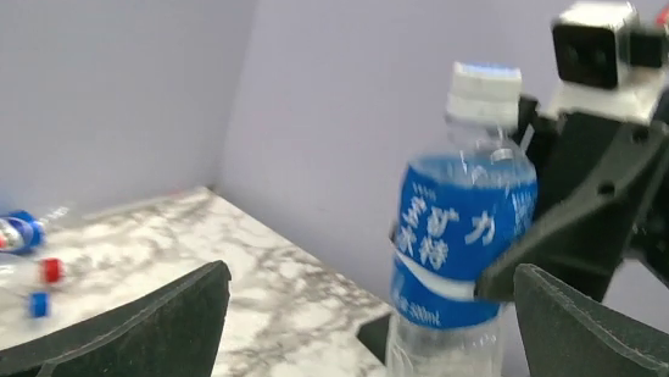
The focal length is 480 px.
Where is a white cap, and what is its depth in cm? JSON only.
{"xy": [484, 93], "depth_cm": 19.6}
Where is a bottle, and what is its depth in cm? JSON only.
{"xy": [468, 193], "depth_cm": 19.7}
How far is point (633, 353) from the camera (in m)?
0.08
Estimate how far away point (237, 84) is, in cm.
94.3
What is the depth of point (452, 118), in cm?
20.3
